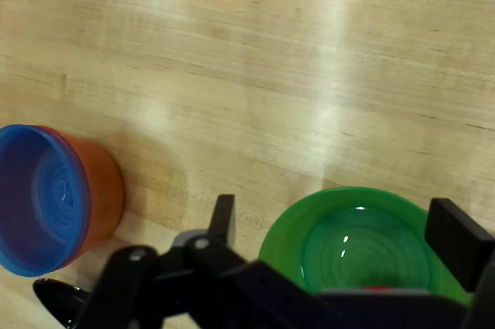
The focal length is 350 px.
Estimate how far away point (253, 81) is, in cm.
26.4
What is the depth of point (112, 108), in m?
0.313
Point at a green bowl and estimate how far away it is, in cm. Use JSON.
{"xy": [343, 243], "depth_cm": 24.1}
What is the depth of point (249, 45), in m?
0.263
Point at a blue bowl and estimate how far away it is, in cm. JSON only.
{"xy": [30, 191], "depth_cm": 32.2}
